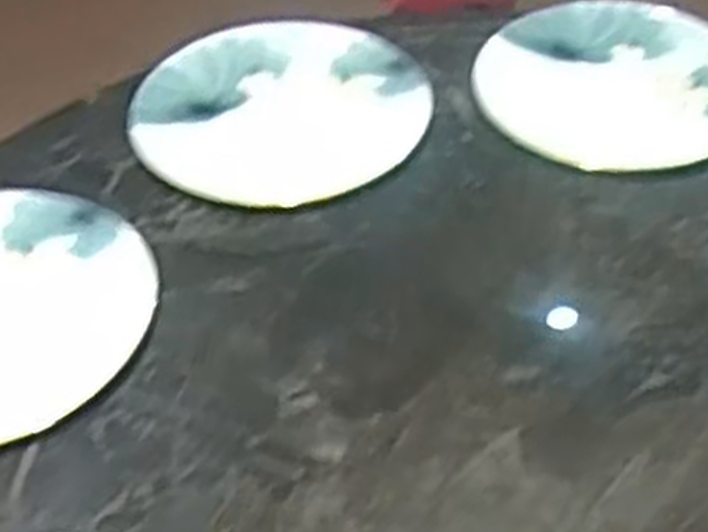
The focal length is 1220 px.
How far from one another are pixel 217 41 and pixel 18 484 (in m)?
0.55

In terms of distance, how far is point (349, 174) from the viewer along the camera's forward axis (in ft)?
3.76

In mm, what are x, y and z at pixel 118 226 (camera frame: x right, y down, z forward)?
(-201, -33, 1069)

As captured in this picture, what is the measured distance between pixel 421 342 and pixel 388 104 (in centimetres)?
31.3

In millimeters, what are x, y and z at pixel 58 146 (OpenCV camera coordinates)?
(-277, -112, 1182)

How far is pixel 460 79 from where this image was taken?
4.050 ft

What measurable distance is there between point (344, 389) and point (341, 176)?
0.27 m

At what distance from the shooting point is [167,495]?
882 millimetres

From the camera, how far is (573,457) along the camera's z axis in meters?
0.89

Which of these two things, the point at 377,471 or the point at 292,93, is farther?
the point at 292,93

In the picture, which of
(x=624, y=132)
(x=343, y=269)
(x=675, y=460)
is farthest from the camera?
(x=624, y=132)

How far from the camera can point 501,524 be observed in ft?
2.81

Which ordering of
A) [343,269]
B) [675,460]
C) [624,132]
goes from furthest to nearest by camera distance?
[624,132] > [343,269] > [675,460]

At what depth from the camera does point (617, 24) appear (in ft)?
4.21

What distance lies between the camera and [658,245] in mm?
1048

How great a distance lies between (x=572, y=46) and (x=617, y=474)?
53.9 cm

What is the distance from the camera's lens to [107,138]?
1203mm

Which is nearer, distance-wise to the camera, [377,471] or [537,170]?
[377,471]

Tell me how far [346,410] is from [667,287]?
29.7 cm

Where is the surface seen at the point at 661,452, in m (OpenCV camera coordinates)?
(0.228, 0.139, 0.888)

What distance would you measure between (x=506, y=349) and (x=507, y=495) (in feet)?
0.44

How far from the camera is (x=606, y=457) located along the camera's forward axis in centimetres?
89.1

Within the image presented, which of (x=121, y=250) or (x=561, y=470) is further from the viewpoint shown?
(x=121, y=250)
